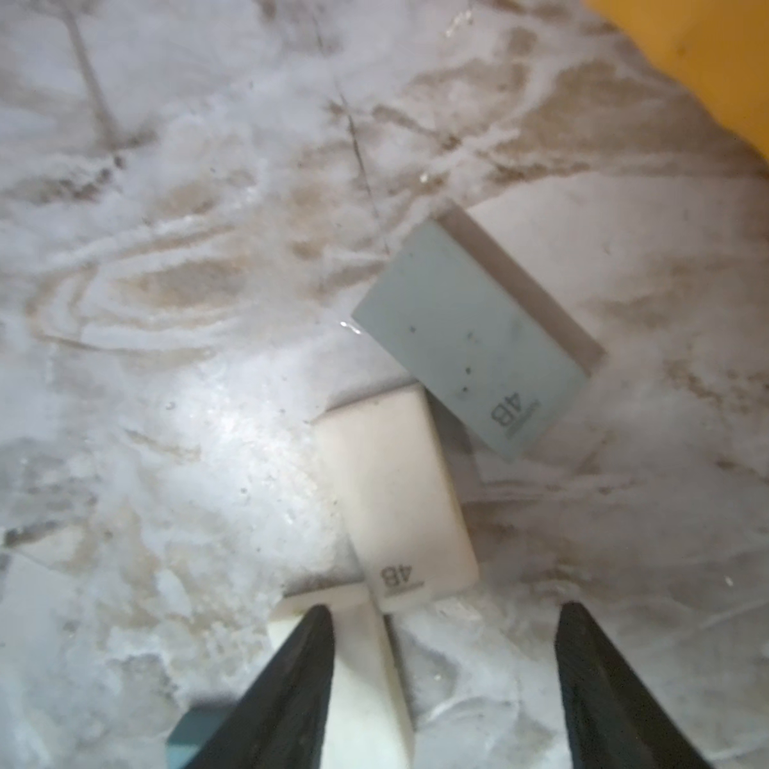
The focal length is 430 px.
Tell me which way, left or right, the TCP should go for the white eraser seen at x=377, y=439.
left
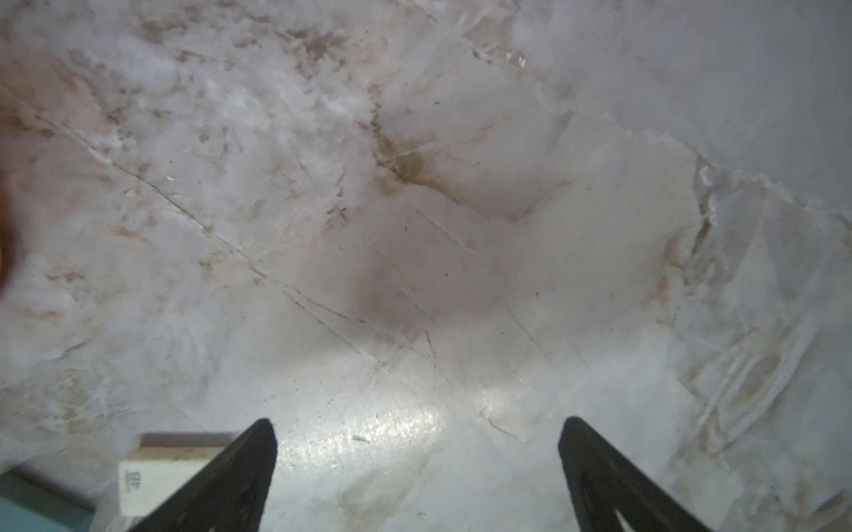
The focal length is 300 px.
Tell me which way, left or right, the TCP should go for the stray white eraser.
left
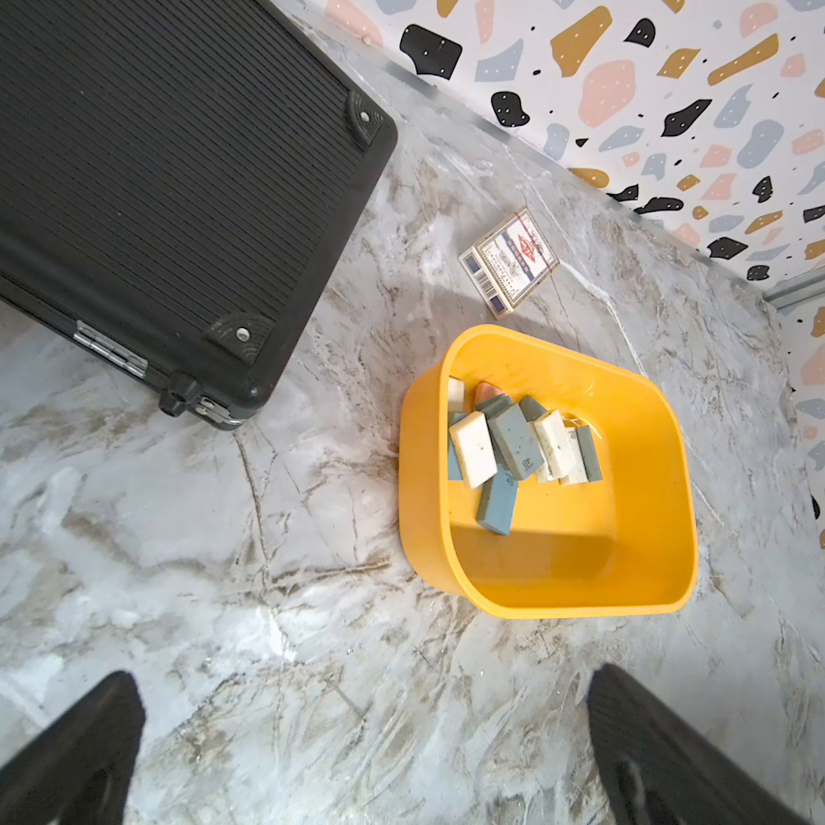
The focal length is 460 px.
Tell me which way, left or right, the TCP should go for the black case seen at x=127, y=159.
left
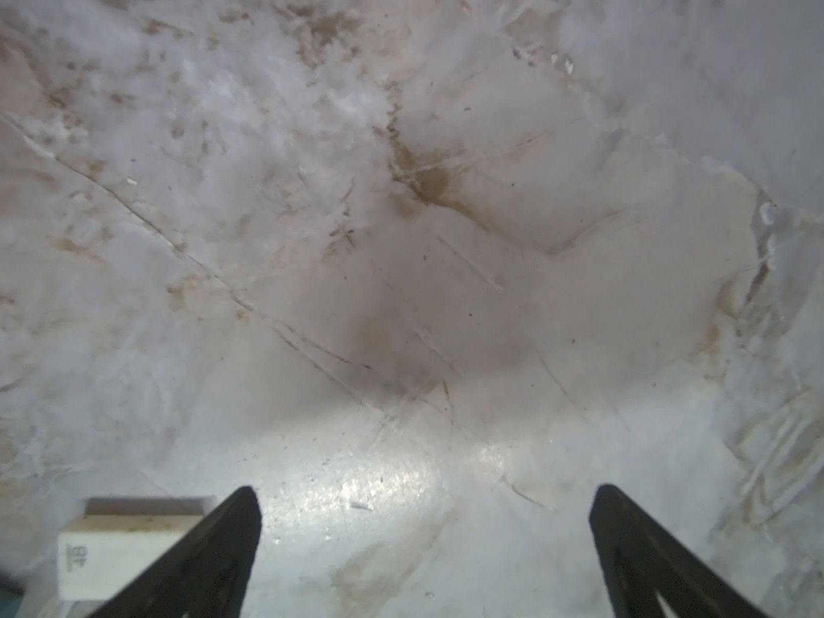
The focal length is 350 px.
Tell me which way, left or right, the TCP should go for the stray white eraser.
left
